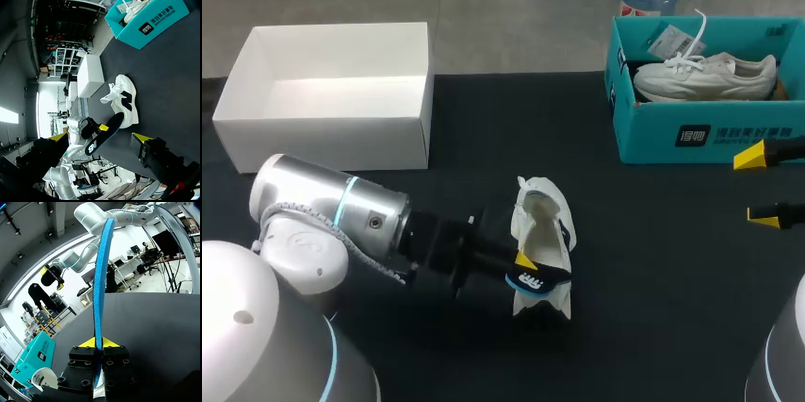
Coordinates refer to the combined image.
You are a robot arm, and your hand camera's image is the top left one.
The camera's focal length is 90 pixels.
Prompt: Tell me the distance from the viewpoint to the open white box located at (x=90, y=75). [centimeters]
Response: Roughly 66.5 centimeters

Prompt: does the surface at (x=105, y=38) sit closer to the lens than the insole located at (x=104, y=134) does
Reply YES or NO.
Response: NO

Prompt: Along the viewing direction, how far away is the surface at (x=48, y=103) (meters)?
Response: Roughly 4.129 meters

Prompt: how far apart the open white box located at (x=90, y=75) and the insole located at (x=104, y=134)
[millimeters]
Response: Roughly 468 millimeters

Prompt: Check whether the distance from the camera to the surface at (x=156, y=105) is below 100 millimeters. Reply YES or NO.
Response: NO

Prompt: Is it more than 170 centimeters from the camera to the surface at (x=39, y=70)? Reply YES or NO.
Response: YES

